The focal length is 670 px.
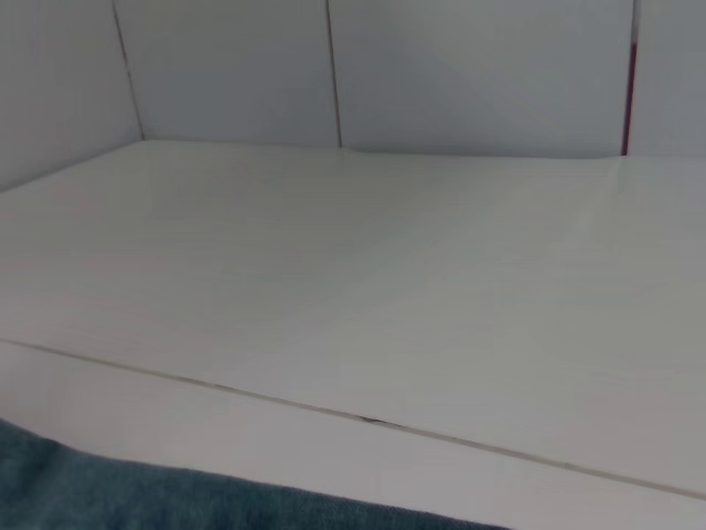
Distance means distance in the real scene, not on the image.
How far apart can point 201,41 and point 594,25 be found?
22.42 inches

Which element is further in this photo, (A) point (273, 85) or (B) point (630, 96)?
(A) point (273, 85)

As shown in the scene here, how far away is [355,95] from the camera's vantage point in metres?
0.954

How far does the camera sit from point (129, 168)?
1012 mm

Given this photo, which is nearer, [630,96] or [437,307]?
[437,307]

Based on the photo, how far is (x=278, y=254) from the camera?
663mm

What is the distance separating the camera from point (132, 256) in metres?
0.689

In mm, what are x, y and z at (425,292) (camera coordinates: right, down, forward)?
(55, 21, 563)

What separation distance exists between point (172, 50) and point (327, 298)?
666 mm

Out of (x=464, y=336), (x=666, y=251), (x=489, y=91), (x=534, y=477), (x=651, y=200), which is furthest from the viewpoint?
(x=489, y=91)

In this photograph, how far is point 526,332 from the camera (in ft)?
1.604

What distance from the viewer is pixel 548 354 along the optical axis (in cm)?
46.0

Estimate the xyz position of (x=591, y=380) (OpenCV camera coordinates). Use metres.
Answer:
(0.148, 0.072, 0.429)

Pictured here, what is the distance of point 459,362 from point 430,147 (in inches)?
21.08

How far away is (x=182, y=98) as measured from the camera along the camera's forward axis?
1085 mm

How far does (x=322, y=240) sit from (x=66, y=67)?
1.905 ft

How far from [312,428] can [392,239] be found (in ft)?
0.995

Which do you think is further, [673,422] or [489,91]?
[489,91]

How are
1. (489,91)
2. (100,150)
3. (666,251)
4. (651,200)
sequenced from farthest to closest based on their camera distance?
(100,150)
(489,91)
(651,200)
(666,251)

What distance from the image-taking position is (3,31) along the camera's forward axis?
3.003 feet

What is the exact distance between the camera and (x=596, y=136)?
2.768 feet

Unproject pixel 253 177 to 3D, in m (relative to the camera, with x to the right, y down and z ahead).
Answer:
(-0.147, -0.123, 0.921)

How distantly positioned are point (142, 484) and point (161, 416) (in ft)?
0.245
